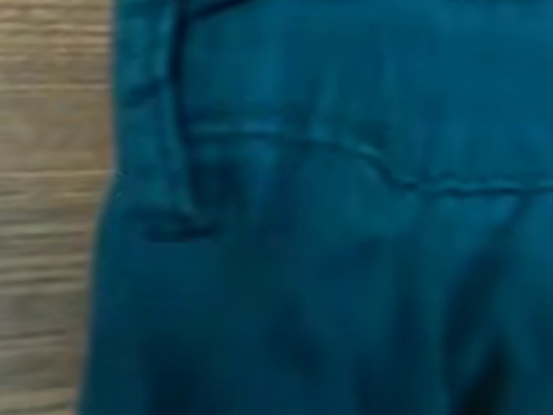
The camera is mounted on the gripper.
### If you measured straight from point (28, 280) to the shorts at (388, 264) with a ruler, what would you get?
They're about 0.061 m apart.

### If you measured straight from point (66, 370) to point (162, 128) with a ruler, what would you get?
They're about 0.043 m apart.

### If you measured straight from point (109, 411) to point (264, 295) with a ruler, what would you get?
They're about 0.031 m apart.

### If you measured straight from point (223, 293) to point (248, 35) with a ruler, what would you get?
They're about 0.047 m apart.

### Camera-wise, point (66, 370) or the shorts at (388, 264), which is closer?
Point (66, 370) sits closer.

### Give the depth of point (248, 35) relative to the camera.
0.133 m from the camera.

